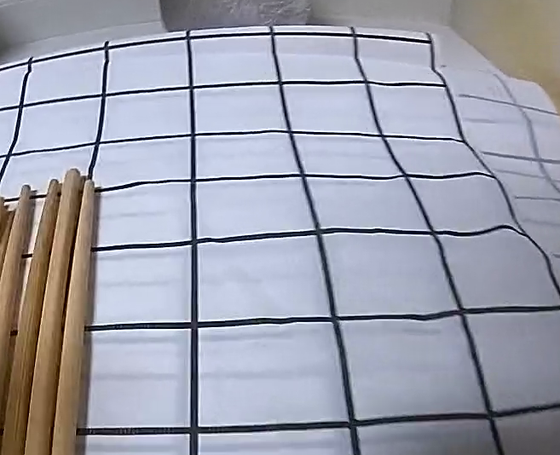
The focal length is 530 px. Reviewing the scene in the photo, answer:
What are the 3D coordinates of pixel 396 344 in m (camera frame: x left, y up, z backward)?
(-0.039, -0.036, -0.167)

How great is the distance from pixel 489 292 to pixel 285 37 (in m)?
0.184

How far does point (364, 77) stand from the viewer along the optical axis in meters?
0.287

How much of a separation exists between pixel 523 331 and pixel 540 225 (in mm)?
72

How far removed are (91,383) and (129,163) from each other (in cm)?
11.8

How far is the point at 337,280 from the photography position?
18.6cm

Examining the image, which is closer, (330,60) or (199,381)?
(199,381)

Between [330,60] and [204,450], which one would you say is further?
[330,60]

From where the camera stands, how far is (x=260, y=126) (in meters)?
0.262

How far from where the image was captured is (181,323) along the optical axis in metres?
0.169

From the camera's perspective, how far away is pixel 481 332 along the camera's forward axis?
17.2 centimetres

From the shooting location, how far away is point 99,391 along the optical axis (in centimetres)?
14.7

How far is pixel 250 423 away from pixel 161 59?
217 millimetres

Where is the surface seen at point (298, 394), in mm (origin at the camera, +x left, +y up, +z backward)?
(-6, -49, -152)

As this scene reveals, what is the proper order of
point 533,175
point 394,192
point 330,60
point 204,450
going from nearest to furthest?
point 204,450
point 394,192
point 533,175
point 330,60

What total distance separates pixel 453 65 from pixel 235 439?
0.873 feet

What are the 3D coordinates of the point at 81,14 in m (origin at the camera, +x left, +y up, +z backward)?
(0.144, 0.181, -0.381)

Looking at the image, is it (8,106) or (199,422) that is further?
(8,106)

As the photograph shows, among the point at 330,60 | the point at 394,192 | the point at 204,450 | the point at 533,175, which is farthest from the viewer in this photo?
the point at 330,60

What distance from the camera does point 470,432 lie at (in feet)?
0.476

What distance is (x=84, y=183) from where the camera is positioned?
0.223m

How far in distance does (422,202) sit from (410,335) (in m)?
0.071

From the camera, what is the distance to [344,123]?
269 millimetres
